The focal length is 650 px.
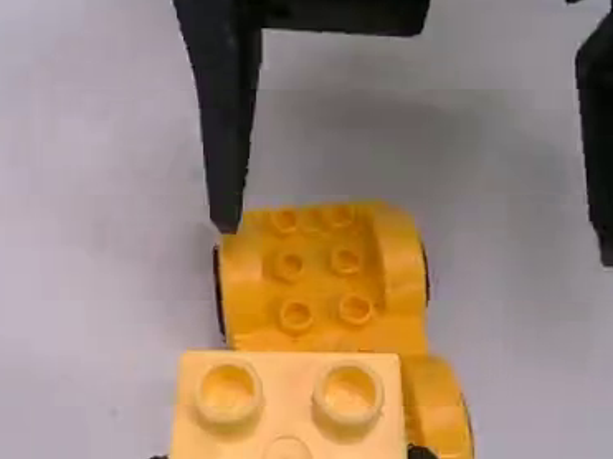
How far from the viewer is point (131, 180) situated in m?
0.233

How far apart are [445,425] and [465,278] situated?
71mm

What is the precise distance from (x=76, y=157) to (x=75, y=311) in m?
0.067

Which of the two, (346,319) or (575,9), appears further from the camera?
(575,9)

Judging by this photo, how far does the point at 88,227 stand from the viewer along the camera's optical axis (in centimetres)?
22.0

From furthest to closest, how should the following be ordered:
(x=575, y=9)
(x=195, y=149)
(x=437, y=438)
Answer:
(x=575, y=9)
(x=195, y=149)
(x=437, y=438)

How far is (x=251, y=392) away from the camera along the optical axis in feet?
0.295

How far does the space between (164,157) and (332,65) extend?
0.273ft

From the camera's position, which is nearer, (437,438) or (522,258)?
(437,438)

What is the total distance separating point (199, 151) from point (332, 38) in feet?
0.279

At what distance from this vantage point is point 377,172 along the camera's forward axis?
0.780ft

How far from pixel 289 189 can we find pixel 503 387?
0.098m

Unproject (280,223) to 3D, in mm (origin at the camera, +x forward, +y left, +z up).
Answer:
(192, 8, 2)

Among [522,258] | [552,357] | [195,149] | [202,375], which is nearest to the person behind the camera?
[202,375]

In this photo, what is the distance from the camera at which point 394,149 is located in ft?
0.804

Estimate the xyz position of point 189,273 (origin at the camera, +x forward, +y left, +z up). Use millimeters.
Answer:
(210, 39, -14)

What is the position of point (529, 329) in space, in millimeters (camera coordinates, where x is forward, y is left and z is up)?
(201, -69, -31)

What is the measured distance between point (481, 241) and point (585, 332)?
0.143 ft

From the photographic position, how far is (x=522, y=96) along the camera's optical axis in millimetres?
264

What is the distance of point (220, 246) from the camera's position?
18.1 centimetres

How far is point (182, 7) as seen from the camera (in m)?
0.148

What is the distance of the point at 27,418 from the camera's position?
0.179 metres

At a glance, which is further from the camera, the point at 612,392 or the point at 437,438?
the point at 612,392
